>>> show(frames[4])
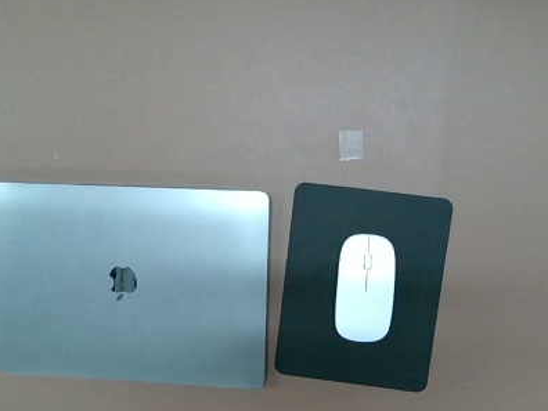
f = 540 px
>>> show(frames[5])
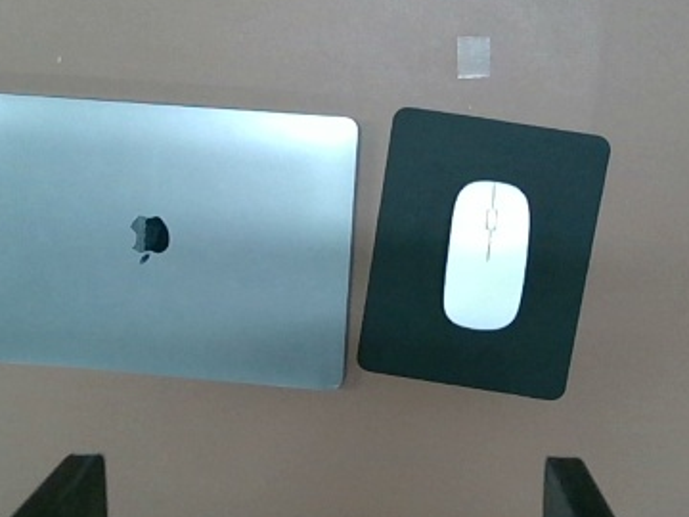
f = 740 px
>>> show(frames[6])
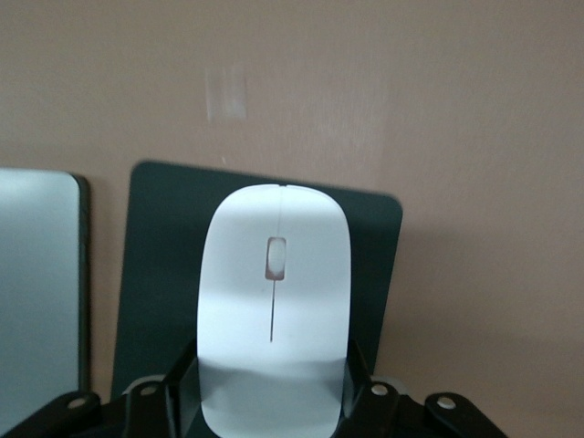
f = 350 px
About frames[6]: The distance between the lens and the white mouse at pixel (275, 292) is 14 centimeters.
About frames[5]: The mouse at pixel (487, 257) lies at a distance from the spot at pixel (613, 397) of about 15 centimeters.
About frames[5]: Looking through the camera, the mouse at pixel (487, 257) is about 56 centimeters away.
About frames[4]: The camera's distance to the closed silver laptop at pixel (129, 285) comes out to 57 centimeters.
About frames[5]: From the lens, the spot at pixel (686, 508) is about 59 centimeters away.
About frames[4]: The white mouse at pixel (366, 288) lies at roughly 55 centimeters from the camera.
